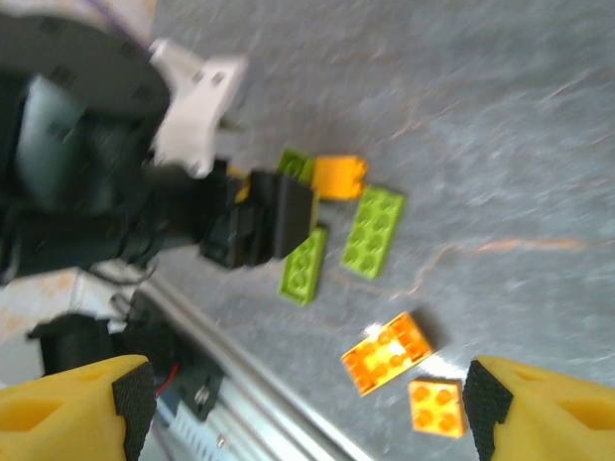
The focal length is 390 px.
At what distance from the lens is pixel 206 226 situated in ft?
0.804

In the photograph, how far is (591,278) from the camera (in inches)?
8.26

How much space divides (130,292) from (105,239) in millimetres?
390

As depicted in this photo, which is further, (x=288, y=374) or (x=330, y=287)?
(x=288, y=374)

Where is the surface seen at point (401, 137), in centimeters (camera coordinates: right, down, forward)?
(7.0, -6.9, 28.8)

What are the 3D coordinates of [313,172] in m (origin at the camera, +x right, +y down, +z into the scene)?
(0.005, -0.047, 0.320)

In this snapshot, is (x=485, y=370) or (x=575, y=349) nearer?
(x=485, y=370)

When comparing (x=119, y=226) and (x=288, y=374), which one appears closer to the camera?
(x=119, y=226)

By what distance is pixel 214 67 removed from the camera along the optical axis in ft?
0.786

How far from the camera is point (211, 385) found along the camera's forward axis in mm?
408

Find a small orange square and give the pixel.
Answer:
(434, 404)

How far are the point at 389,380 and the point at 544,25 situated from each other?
0.245 m

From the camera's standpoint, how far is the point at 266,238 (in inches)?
10.20

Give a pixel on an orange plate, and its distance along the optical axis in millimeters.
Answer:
[388, 352], 266 millimeters

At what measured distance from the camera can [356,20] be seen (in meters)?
0.318

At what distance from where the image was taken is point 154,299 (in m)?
0.503

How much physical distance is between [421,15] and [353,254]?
0.183 meters

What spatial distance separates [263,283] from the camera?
0.376 m

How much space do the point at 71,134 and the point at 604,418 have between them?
0.538ft
